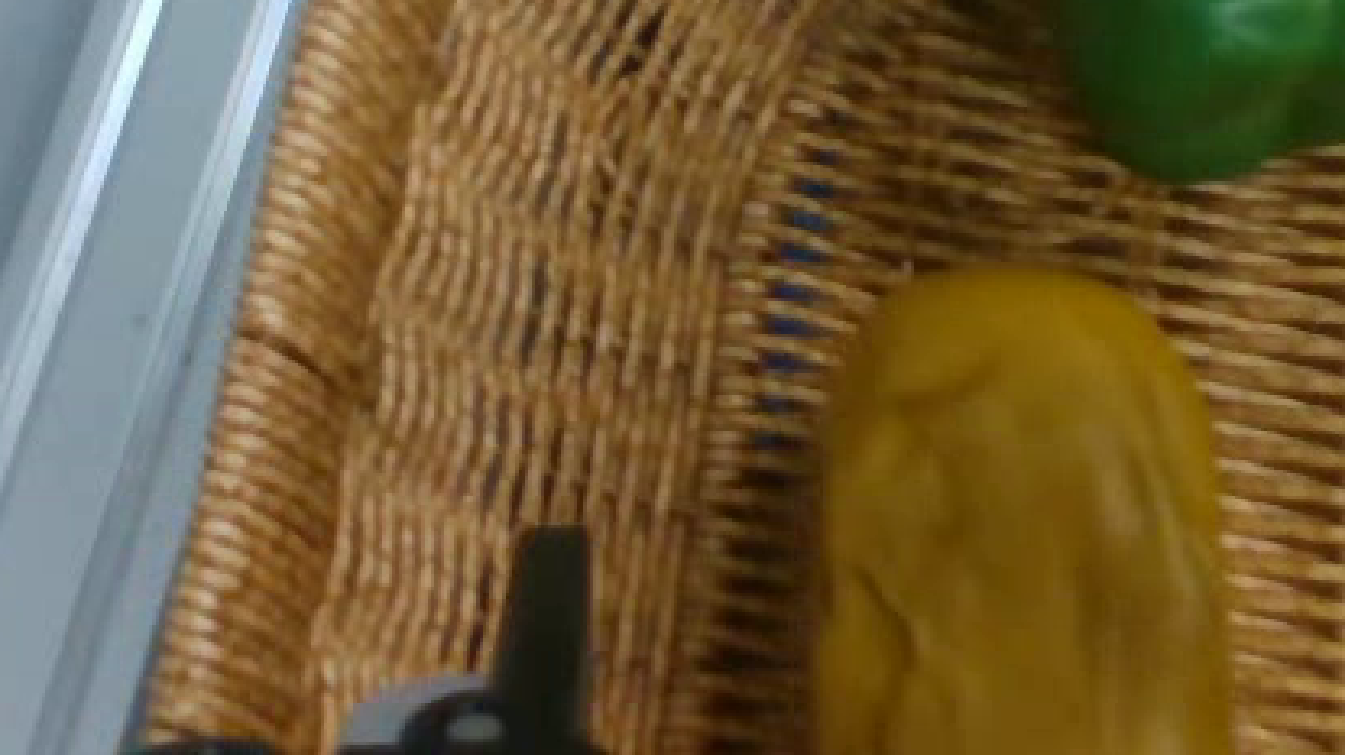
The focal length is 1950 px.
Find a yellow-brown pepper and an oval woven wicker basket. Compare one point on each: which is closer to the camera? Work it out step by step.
Yellow-brown pepper: at (1035, 581), depth ≈ 21.9 cm
Oval woven wicker basket: at (529, 111), depth ≈ 27.5 cm
Depths: 21.9 < 27.5
Answer: yellow-brown pepper
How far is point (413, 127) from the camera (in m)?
0.255
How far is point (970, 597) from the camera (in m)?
0.220
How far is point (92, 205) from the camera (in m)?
0.366
